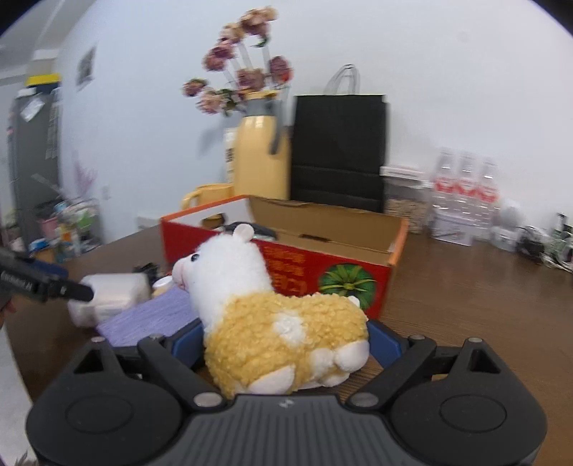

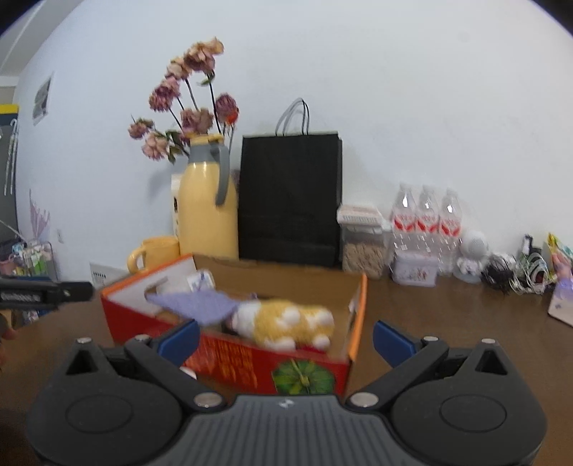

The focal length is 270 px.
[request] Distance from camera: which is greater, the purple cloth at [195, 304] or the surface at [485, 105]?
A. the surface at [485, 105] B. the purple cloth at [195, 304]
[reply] A
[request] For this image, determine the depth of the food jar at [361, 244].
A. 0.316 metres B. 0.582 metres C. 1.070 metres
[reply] B
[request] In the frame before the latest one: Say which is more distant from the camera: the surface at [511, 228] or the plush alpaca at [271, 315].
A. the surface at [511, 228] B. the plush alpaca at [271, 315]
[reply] A
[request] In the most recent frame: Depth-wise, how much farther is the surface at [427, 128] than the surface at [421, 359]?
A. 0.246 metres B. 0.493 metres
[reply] B
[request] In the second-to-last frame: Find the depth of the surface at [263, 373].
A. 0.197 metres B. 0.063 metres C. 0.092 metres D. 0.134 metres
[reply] C
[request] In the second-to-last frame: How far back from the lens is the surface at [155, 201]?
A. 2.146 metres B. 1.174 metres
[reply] B
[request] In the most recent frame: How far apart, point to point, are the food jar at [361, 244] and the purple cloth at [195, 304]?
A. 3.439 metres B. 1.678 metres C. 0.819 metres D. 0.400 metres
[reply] D
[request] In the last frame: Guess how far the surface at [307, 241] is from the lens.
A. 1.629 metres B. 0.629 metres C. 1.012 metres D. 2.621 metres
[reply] B
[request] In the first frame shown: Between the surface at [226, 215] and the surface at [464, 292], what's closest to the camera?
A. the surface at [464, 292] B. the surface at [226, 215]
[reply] A
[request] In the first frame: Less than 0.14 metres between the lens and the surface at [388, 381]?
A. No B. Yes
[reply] B
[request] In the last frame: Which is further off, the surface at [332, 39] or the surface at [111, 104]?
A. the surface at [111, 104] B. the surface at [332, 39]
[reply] A
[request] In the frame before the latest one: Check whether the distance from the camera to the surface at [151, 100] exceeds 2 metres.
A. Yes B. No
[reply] B
